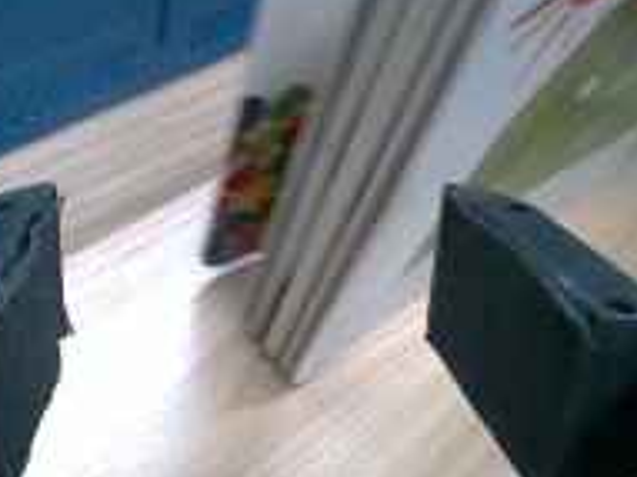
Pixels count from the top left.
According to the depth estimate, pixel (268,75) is 0.133m from the camera.
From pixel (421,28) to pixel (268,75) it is 0.034m.
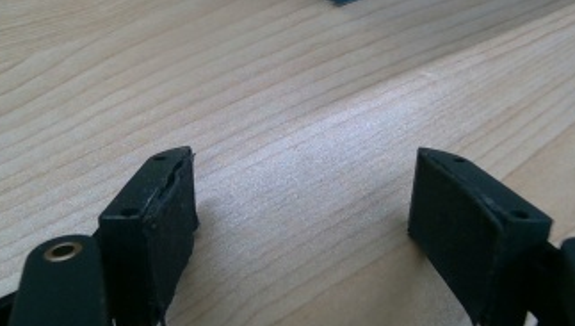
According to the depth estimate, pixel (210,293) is 0.097m from the camera.
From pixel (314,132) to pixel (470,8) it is 0.088m.
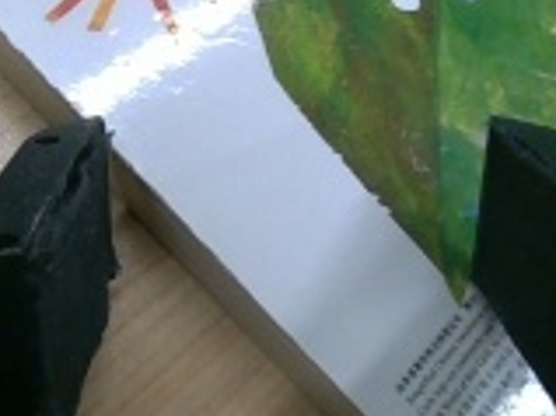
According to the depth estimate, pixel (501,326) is 0.096m from the camera.
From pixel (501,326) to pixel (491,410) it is 0.010m.
